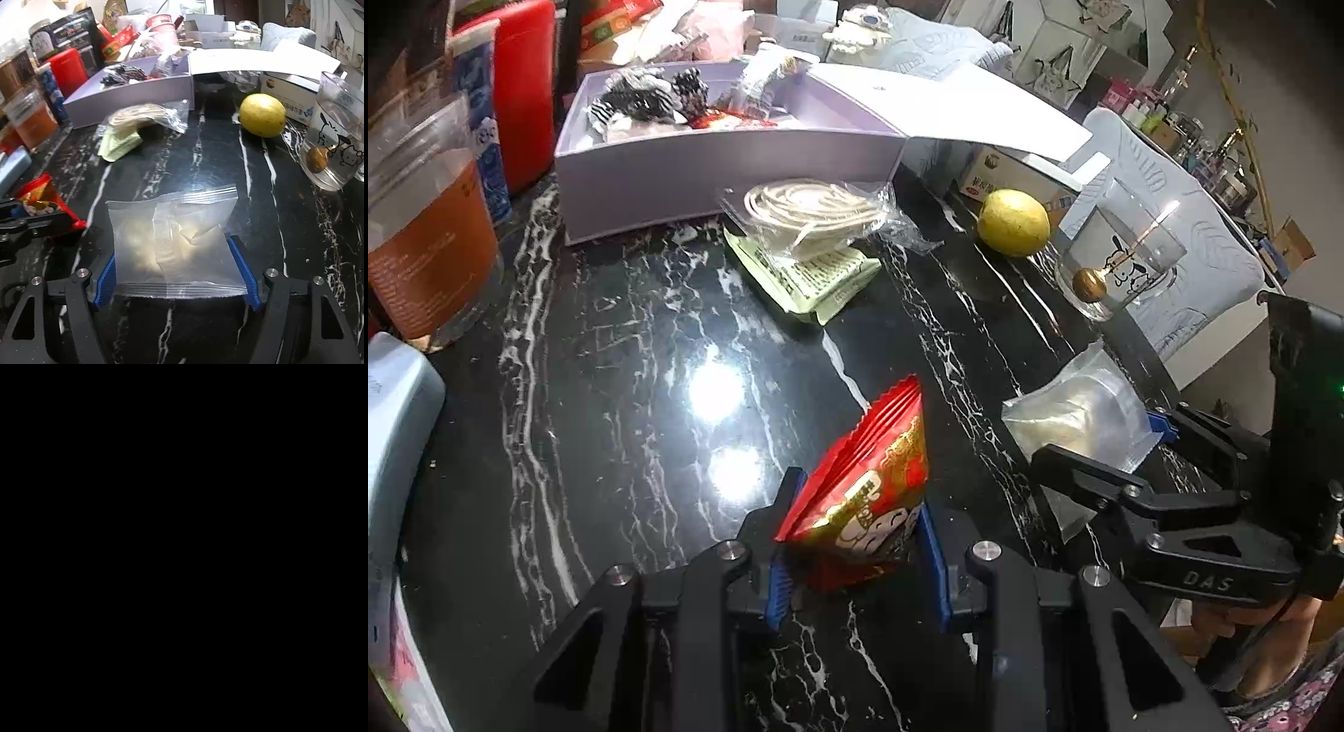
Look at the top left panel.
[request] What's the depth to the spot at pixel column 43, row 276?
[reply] 4.4 in
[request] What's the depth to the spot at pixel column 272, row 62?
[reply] 8.6 in
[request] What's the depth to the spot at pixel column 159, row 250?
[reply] 3.6 in
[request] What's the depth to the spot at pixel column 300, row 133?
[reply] 8.1 in
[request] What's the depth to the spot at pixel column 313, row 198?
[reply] 5.6 in
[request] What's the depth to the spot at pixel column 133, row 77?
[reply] 12.4 in
